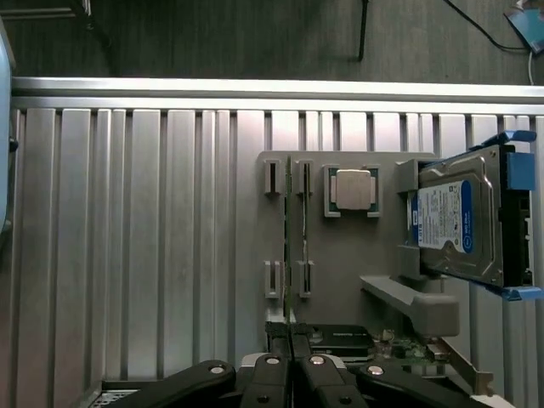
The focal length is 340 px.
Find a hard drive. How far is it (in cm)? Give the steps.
Location: (469, 210)
Edge pixels: (469, 279), (471, 151)
Size in pixels = √((471 - 469)² + (279 - 151)²) = 128 px
Physical size ≈ 10.2 cm
Depth = focal length · physical size / size in pixels = 340 · 10.2 / 128 = 27.1 cm
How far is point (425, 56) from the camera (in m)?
1.29
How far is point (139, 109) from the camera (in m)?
0.38
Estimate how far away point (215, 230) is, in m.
0.38
